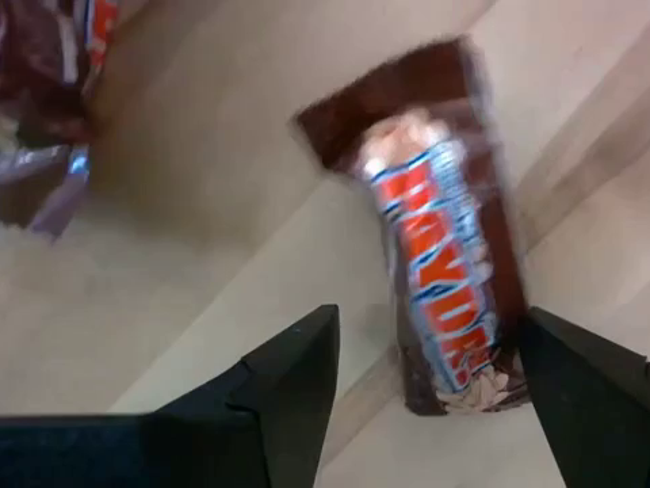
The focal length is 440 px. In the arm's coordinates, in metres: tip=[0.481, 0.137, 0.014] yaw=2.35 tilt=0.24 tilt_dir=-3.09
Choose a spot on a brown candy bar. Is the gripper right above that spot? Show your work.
Brown candy bar: at (436, 222)
Where the gripper would land: (431, 324)
Error right in the image ≈ -0.004 m
Error up in the image ≈ 0.027 m
Image right, in the arm's axes = (cos(yaw), sin(yaw)) = (cos(2.35), sin(2.35)) = (-0.703, 0.711)
Image up, in the arm's axes = (-sin(yaw), cos(yaw)) = (-0.711, -0.703)
Move = error right * image right + error up * image up = -0.004 * (-0.703, 0.711) + 0.027 * (-0.711, -0.703) = (-0.016, -0.022) m
New position = tip + move = (0.481, 0.137) + (-0.016, -0.022) = (0.465, 0.115) m
Length of the move = sqrt((-0.016)^2 + (-0.022)^2) = 0.027 m
Lined up (within 0.02 m)? 0.027 >= 0.02, so no
